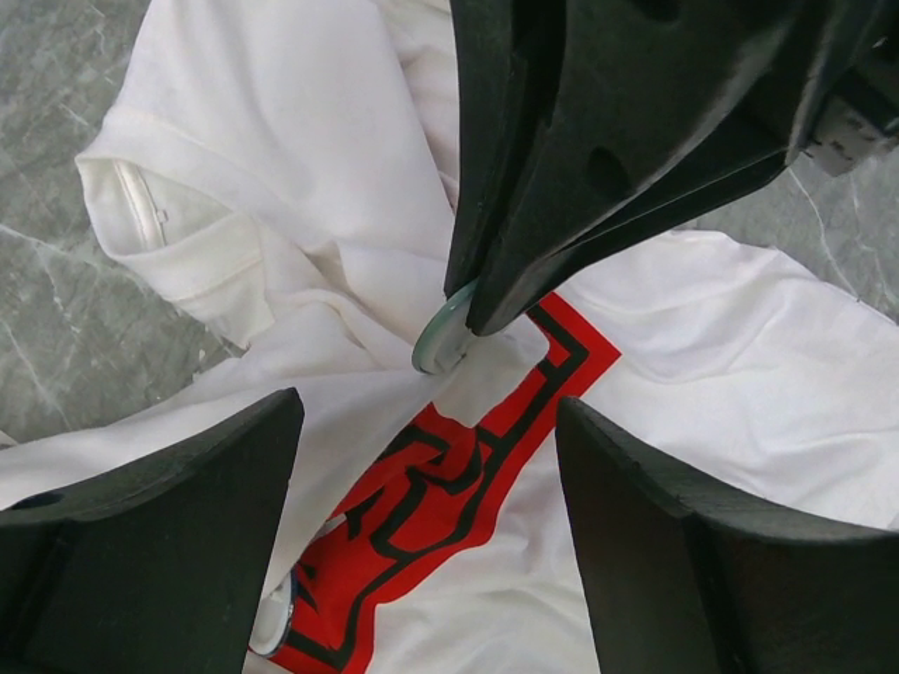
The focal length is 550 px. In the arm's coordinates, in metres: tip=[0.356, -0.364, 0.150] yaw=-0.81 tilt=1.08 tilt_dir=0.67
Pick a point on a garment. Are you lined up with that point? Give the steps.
Garment: at (270, 169)
Going straight down, the gripper lands at: (418, 410)
Gap right in the image ≈ -0.064 m
Gap up in the image ≈ 0.118 m
Image right, in the arm's axes = (cos(yaw), sin(yaw)) = (cos(-0.81), sin(-0.81)) = (0.689, -0.724)
Image up, in the arm's axes = (-sin(yaw), cos(yaw)) = (0.724, 0.689)
Move = gap right × image right + gap up × image up = -0.064 × (0.689, -0.724) + 0.118 × (0.724, 0.689) = (0.041, 0.128) m
Goal = tip + move = (0.356, -0.364) + (0.041, 0.128) = (0.397, -0.236) m
Distance to move = √(0.041² + 0.128²) = 0.134 m
Lined up (within 0.02 m)? 0.134 ≥ 0.02, so no
